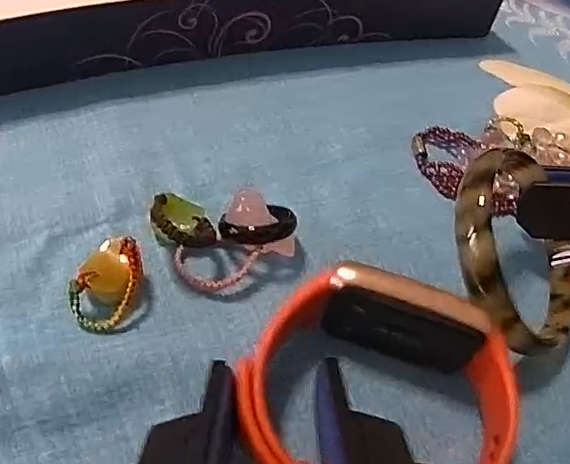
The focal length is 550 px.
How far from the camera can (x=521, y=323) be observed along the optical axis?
0.134 m

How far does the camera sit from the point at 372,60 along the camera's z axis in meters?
0.242

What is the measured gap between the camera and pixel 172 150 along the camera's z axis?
180 mm

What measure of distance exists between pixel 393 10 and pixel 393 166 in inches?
3.73

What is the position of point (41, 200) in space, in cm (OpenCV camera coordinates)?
(-7.4, -1.0, 15.6)

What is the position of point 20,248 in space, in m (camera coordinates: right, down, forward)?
(-0.075, 0.004, 0.143)

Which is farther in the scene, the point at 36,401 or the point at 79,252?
the point at 79,252

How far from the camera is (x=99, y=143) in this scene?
0.576ft

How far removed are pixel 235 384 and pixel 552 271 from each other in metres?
0.112

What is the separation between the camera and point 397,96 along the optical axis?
227mm

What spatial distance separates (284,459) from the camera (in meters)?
0.109

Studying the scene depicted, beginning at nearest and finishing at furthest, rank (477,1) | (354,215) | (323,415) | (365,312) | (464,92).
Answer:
(323,415) → (365,312) → (354,215) → (464,92) → (477,1)

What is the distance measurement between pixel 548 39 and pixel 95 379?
0.332 metres

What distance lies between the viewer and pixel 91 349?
128 mm

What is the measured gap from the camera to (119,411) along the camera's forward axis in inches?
4.73

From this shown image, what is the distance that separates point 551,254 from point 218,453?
0.133 meters

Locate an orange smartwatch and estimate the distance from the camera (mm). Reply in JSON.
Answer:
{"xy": [385, 377], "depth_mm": 141}

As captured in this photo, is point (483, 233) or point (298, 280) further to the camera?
point (298, 280)

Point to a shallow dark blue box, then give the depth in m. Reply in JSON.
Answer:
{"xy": [175, 29], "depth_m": 0.200}
